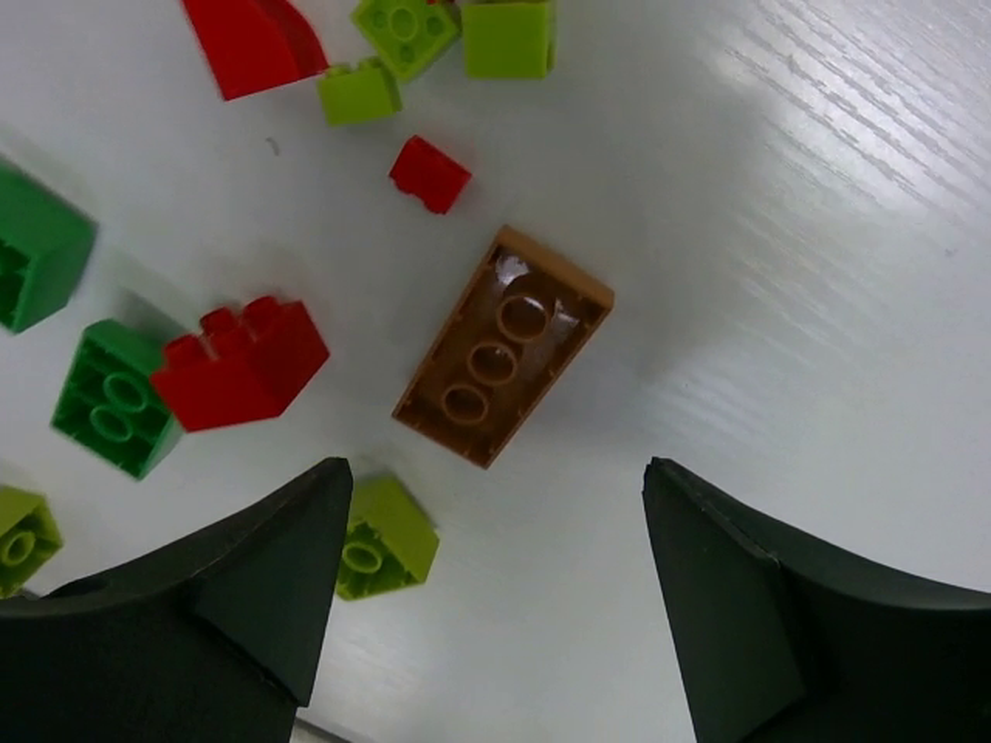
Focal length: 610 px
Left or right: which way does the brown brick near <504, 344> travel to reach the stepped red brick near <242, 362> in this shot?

left

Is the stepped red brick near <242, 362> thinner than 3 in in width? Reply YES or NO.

YES

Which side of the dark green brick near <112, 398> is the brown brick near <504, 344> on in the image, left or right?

right

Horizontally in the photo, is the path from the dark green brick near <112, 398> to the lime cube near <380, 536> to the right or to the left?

right

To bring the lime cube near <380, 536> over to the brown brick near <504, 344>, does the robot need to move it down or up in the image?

up

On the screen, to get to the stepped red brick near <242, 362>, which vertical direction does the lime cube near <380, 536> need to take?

up

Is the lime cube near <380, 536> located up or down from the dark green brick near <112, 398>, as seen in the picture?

down

